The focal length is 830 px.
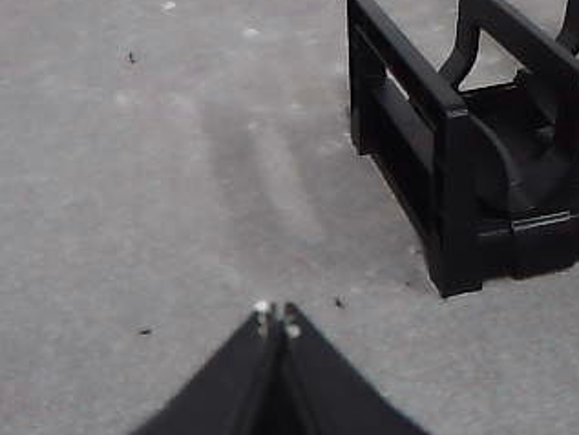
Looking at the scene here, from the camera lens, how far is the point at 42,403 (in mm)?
287

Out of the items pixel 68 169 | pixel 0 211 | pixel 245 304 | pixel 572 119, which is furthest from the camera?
pixel 68 169

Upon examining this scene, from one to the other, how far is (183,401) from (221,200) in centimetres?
28.1

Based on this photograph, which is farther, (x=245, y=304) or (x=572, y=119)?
(x=245, y=304)

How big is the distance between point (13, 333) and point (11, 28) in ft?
1.048

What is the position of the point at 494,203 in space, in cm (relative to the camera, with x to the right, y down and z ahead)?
(7.7, -0.5, 31.3)

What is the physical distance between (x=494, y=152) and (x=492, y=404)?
109mm

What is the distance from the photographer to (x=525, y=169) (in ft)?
1.083

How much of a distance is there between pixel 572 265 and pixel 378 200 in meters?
0.087

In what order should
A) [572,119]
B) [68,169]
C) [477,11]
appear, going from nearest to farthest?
1. [572,119]
2. [477,11]
3. [68,169]

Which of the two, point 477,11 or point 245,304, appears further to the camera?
point 477,11

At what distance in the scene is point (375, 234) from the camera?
348mm

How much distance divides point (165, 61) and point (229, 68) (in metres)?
0.045

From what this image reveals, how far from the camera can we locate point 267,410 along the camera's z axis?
0.111m

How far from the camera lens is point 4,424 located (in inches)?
11.05

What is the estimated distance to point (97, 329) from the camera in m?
0.314

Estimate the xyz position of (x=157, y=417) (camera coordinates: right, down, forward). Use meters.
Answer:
(-0.015, 0.022, 0.094)

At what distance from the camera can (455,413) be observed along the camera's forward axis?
270mm

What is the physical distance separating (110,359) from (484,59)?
0.928ft

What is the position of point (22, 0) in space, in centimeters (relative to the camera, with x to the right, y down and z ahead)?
(-20.0, -16.3, 61.2)

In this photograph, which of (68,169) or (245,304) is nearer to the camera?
(245,304)

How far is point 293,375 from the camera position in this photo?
4.15 inches

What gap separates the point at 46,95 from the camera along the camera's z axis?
47.7 cm
